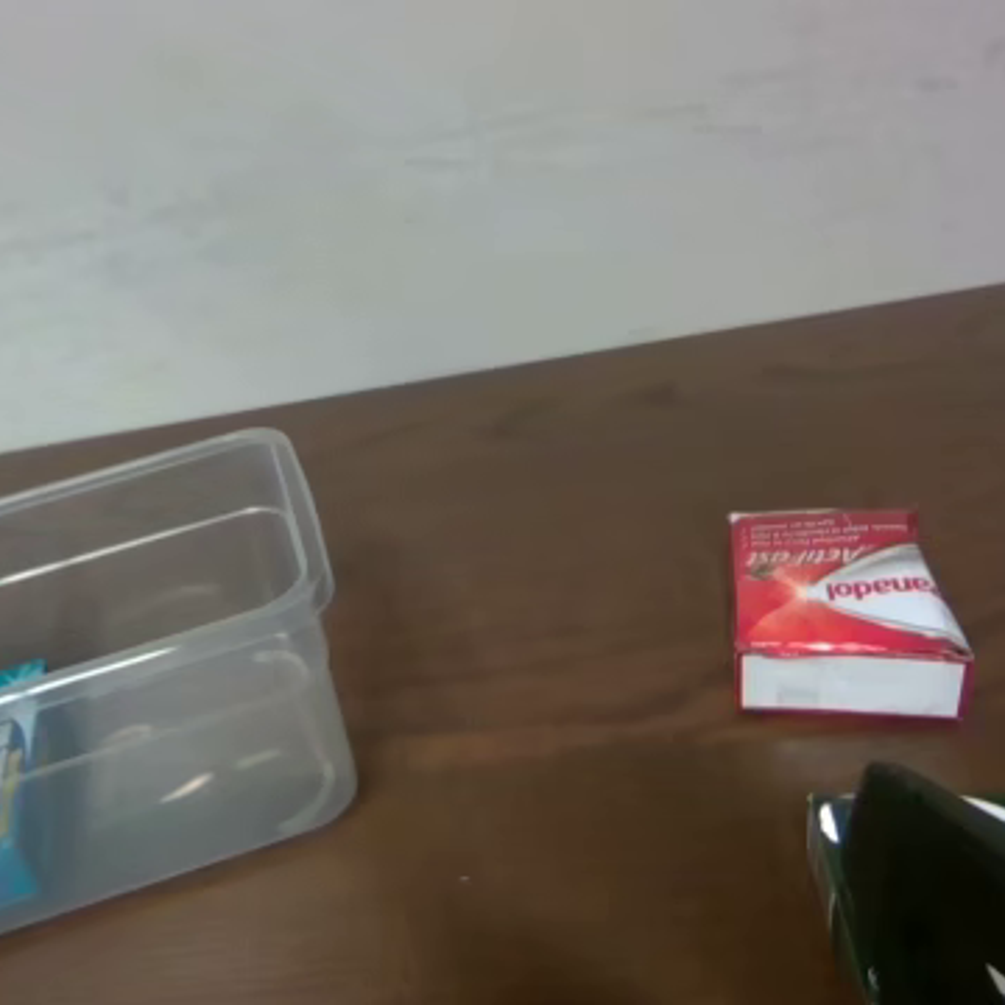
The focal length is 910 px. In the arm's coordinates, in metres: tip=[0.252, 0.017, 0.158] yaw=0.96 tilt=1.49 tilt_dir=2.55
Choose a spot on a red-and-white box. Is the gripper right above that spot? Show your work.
Red-and-white box: pixel (847, 637)
Spot straight below the gripper: below the picture
Error right in the picture ≈ 0.117 m
Error up in the picture ≈ 0.170 m
Picture right, in the arm's axes = (cos(yaw), sin(yaw)) = (cos(0.96), sin(0.96)) = (0.574, 0.819)
Picture up, in the arm's axes = (-sin(yaw), cos(yaw)) = (-0.819, 0.574)
Move = error right × picture right + error up × picture up = 0.117 × (0.574, 0.819) + 0.170 × (-0.819, 0.574) = (-0.072, 0.193) m
New position = tip + move = (0.252, 0.017) + (-0.072, 0.193) = (0.180, 0.210) m
Distance to move = √((-0.072)² + 0.193²) = 0.206 m
Lined up (within 0.02 m)? 0.206 ≥ 0.02, so no
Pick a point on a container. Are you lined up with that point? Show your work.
Container: pixel (135, 573)
Spot straight below the gripper: below the picture
Error right in the picture ≈ -0.139 m
Error up in the picture ≈ 0.248 m
Picture right, in the arm's axes = (cos(yaw), sin(yaw)) = (cos(0.96), sin(0.96)) = (0.574, 0.819)
Picture up, in the arm's axes = (-sin(yaw), cos(yaw)) = (-0.819, 0.574)
Move = error right × picture right + error up × picture up = -0.139 × (0.574, 0.819) + 0.248 × (-0.819, 0.574) = (-0.283, 0.029) m
New position = tip + move = (0.252, 0.017) + (-0.283, 0.029) = (-0.031, 0.046) m
Distance to move = √((-0.283)² + 0.029²) = 0.284 m
Lined up (within 0.02 m)? 0.284 ≥ 0.02, so no
